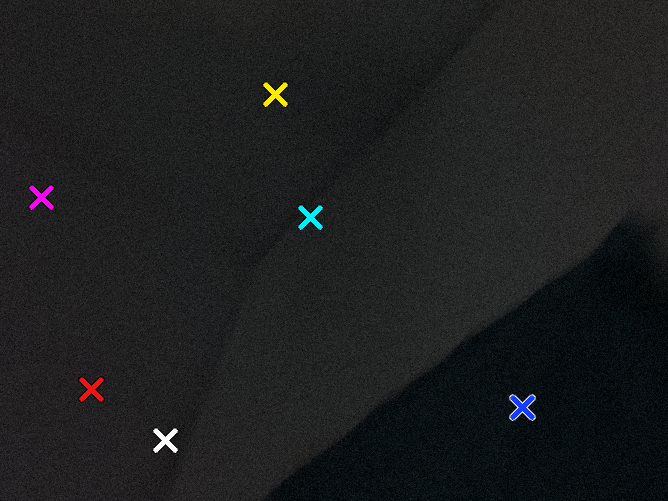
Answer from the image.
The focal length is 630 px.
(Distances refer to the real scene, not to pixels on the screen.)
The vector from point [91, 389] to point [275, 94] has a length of 56.9 cm.
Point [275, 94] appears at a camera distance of 105.9 cm.
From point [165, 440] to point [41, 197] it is 48.5 cm.
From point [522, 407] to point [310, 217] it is 81.4 cm.
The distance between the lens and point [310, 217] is 118.2 cm.
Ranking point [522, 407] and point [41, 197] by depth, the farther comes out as point [41, 197].
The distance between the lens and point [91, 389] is 103.2 cm.
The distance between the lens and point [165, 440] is 106.1 cm.
